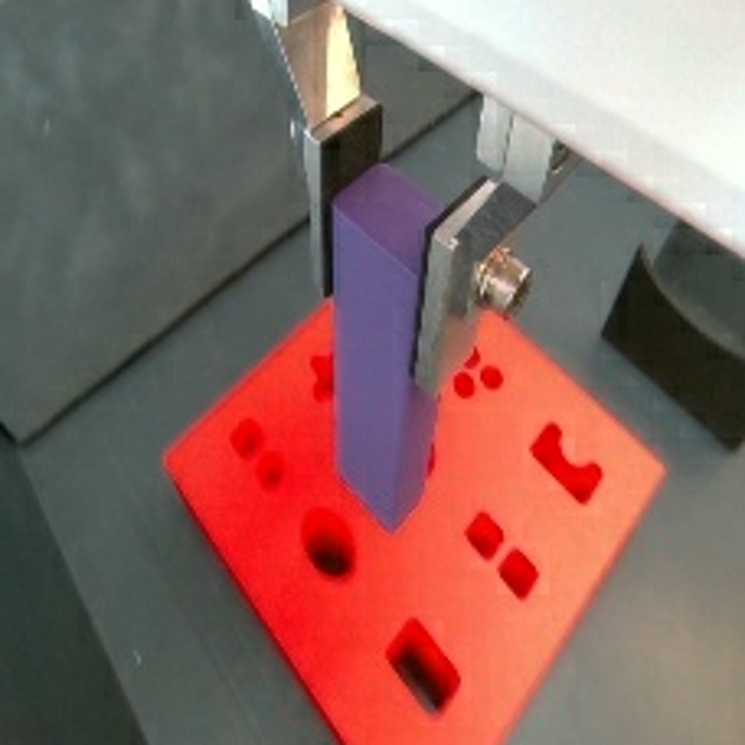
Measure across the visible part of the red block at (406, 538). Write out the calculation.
Real size ≈ 22.7 cm
Edge pixels: (288, 657), (567, 378)
Size in the image = √((567 - 288)² + (657 - 378)²) = 395 px
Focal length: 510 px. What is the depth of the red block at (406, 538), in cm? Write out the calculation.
Depth = focal length · real size / size in the image = 510 · 22.7 / 395 = 29.3 cm
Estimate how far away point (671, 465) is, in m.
0.38
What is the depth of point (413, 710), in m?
0.26
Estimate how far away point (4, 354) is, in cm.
37.6
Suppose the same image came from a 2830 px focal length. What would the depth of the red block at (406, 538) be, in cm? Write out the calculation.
Depth = focal length · real size / size in the image = 2830 · 22.7 / 395 = 162.6 cm
